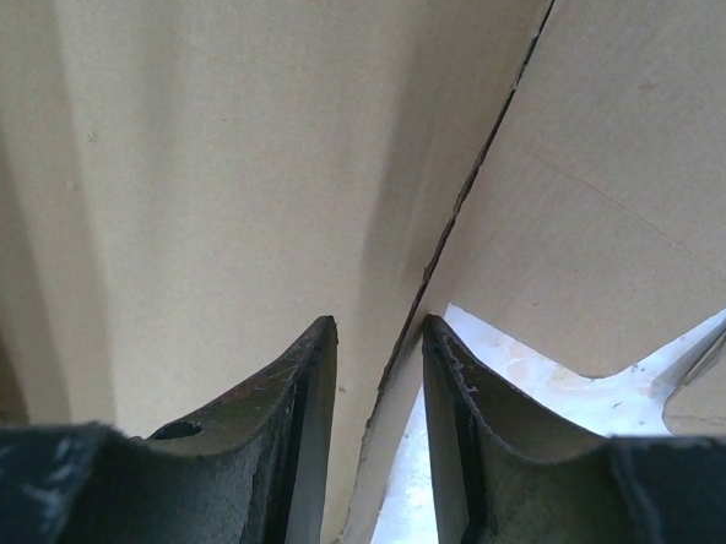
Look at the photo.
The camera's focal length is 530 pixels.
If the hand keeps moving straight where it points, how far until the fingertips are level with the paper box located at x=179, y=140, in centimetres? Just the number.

5

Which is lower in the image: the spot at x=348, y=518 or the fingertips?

the spot at x=348, y=518

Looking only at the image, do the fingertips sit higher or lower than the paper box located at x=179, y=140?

lower

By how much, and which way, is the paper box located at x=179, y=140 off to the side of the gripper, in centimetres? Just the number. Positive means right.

-6

